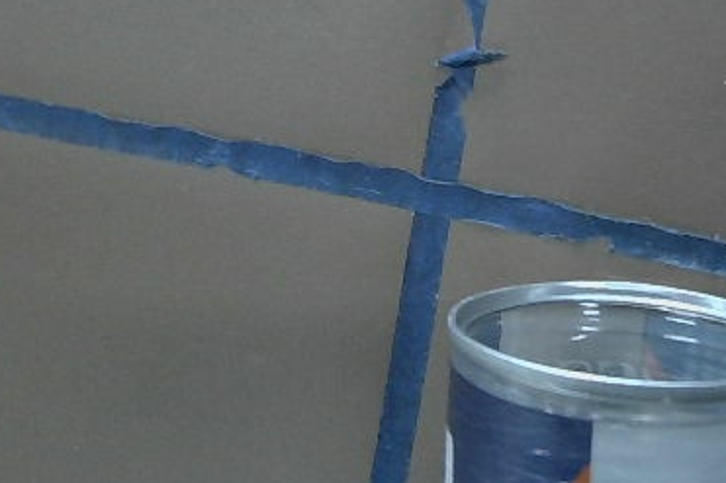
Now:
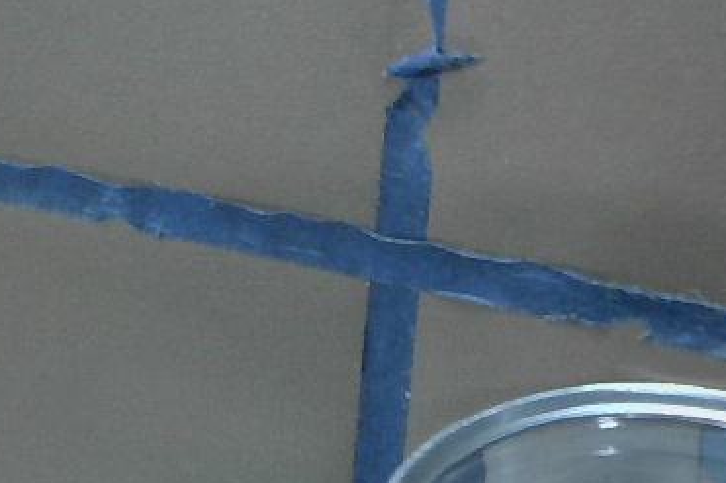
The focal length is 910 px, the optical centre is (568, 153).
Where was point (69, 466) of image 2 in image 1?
[158, 361]
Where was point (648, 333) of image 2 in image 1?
[612, 247]
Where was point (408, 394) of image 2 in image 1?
[436, 295]
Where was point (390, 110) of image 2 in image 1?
[439, 89]
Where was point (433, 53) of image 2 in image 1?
[473, 50]
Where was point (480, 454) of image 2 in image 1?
[499, 316]
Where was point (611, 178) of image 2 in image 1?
[591, 139]
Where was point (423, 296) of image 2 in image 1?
[453, 222]
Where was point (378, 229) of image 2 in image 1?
[423, 174]
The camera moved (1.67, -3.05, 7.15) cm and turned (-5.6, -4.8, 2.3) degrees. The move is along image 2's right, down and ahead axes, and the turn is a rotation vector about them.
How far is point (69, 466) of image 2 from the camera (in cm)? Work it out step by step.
In image 1: (158, 361)
Lens distortion: small
Without the rotation = (158, 361) rotated by (5.6, 4.8, -2.3) degrees = (259, 278)
Disparity in x = 259 - 69 = 190 px
Pixels from centre = 259 - 568 = -309 px
Depth = (focal length * move right - pixels from centre * move ahead) / disparity = (910 * 1.67 - (-309) * 7.15) / 190 = (1519.7 - (-2209.35)) / 190 = 3729.05 / 190 = 19.6 cm
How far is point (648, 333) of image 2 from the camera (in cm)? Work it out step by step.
In image 1: (612, 247)
Lens distortion: small
Without the rotation = (612, 247) rotated by (5.6, 4.8, -2.3) degrees = (690, 155)
Disparity in y = 155 - 333 = -178 px
Pixels from centre = 155 - 153 = 2 px
Depth = (focal length * move down - pixels from centre * move ahead) / disparity = (910 * (-3.05) - 2 * 7.15) / (-178) = (-2775.5 - 14.3) / (-178) = -2789.8 / (-178) = 15.7 cm
